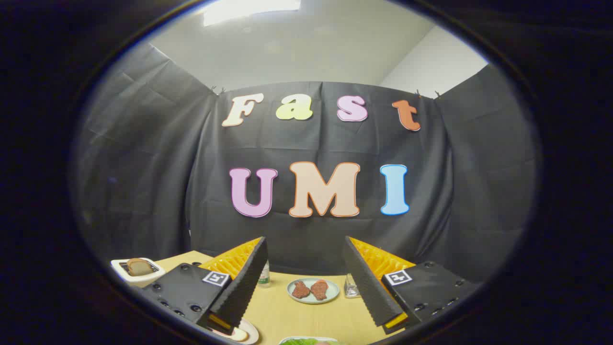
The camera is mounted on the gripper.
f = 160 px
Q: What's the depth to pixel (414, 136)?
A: approx. 793 mm
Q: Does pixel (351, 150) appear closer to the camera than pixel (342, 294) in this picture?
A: no
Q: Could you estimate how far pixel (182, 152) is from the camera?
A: approx. 770 mm
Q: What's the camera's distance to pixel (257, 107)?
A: approx. 921 mm
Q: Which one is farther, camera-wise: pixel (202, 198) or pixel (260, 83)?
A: pixel (260, 83)
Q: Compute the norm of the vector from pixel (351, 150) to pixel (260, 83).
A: approx. 1825 mm
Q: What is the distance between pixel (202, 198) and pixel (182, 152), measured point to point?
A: approx. 380 mm
